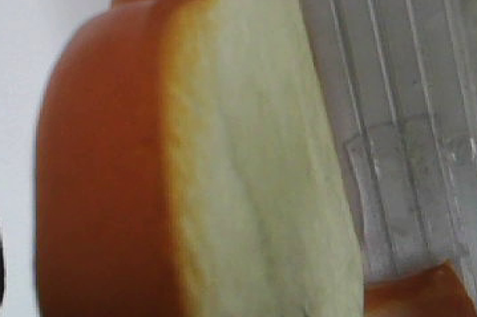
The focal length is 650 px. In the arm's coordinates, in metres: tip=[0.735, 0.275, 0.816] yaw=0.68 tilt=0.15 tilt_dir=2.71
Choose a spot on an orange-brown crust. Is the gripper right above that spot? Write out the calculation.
Orange-brown crust: at (108, 280)
Going straight down, the gripper lands at: (260, 237)
Error right in the picture ≈ -0.015 m
Error up in the picture ≈ 0.018 m (measured parallel to the ground, though from here the point appears below the landing spot)
Picture right, in the arm's axes = (cos(yaw), sin(yaw)) = (cos(0.68), sin(0.68)) = (0.778, 0.629)
Picture up, in the arm's axes = (-sin(yaw), cos(yaw)) = (-0.629, 0.778)
Move = error right × picture right + error up × picture up = -0.015 × (0.778, 0.629) + 0.018 × (-0.629, 0.778) = (-0.023, 0.005) m
Goal = tip + move = (0.735, 0.275) + (-0.023, 0.005) = (0.712, 0.280) m
Distance to move = √((-0.023)² + 0.005²) = 0.024 m
Lined up (within 0.02 m)? 0.024 ≥ 0.02, so no
